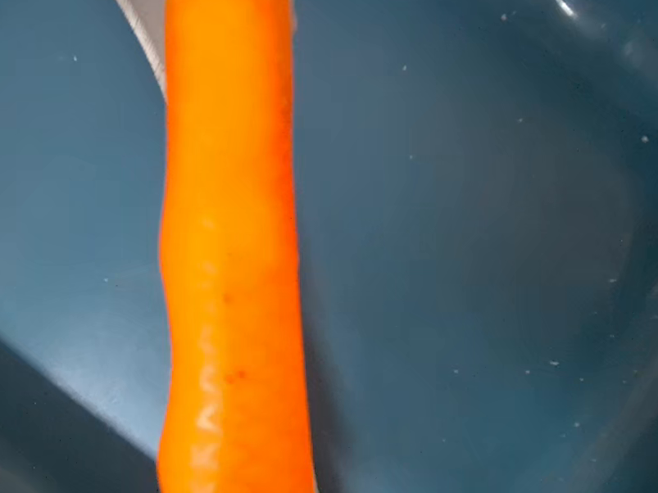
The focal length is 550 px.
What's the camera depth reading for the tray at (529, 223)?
167 millimetres
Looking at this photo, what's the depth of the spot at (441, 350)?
164 millimetres
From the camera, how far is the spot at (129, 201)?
170 millimetres
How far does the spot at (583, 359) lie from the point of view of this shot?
163 millimetres
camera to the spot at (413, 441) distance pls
162 millimetres
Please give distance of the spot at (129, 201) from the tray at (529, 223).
118 millimetres
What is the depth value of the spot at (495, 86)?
170 millimetres
